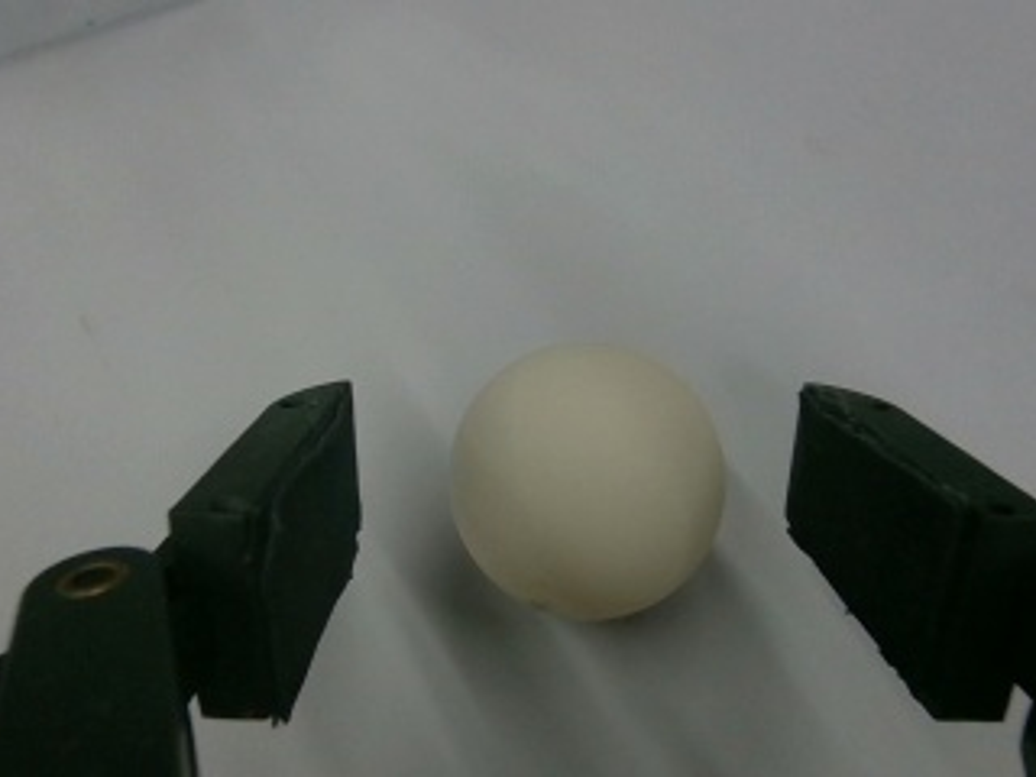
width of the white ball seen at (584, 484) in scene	3.7 cm.
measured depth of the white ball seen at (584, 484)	8.7 cm.
